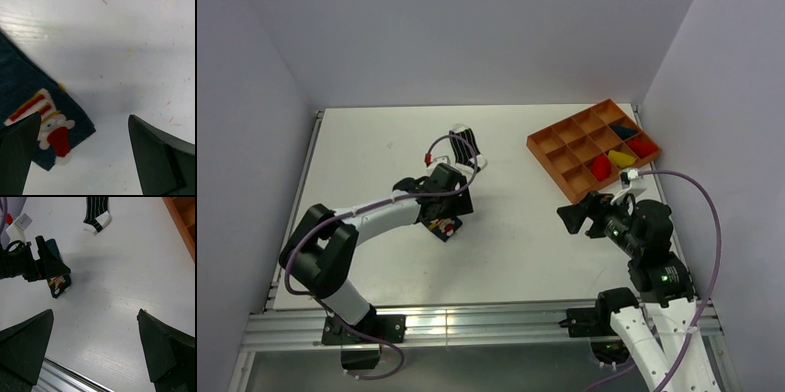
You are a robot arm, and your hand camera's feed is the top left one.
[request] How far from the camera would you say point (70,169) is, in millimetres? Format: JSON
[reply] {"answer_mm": 206}
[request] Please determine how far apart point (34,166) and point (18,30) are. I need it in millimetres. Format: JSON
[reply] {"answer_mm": 155}
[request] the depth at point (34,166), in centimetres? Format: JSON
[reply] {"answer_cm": 19.0}
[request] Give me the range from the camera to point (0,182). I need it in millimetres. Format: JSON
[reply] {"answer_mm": 82}
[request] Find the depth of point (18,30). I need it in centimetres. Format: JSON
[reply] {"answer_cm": 14.5}
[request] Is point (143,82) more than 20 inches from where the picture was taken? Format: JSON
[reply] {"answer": false}
